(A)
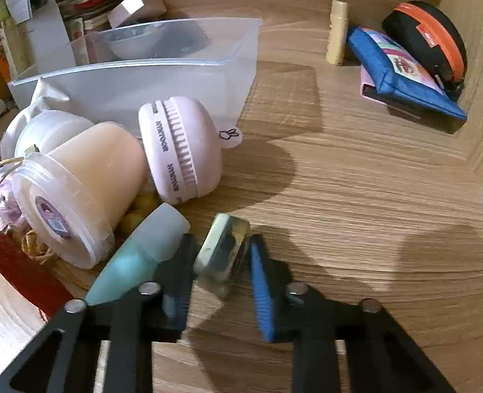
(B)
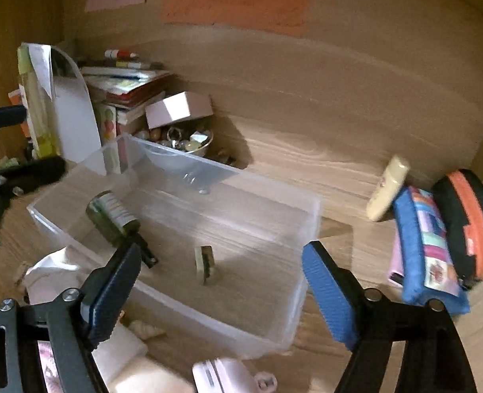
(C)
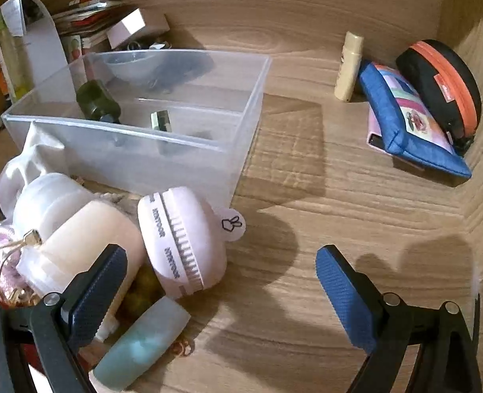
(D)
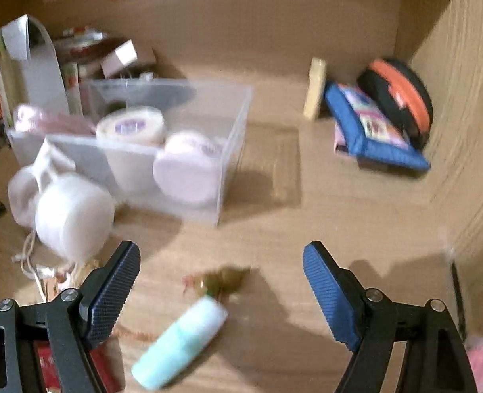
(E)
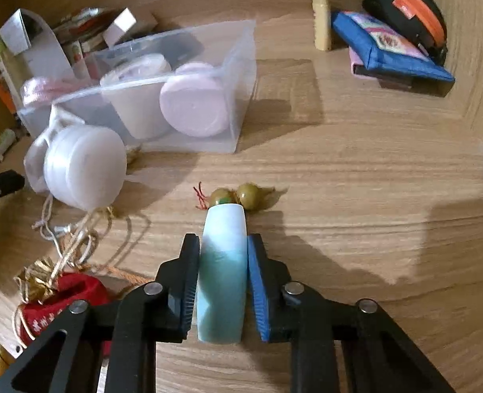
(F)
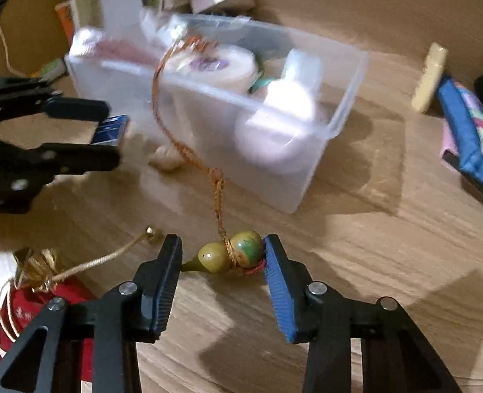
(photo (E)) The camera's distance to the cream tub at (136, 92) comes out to 0.156 metres.
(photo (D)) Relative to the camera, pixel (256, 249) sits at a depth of 0.196 metres.
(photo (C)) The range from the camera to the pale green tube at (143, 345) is 0.104 metres.
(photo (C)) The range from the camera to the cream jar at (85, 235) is 0.106 metres.
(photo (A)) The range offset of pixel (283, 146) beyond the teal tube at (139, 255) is 0.091 metres.
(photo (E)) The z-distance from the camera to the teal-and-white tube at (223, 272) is 0.106 metres.
